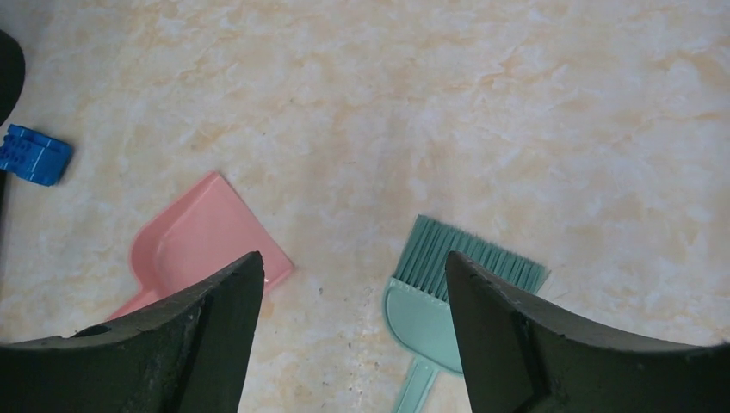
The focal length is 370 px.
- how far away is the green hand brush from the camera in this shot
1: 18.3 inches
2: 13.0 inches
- 2: 13.0 inches
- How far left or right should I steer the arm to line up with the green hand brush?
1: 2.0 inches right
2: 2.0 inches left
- 1: 2.0 inches right
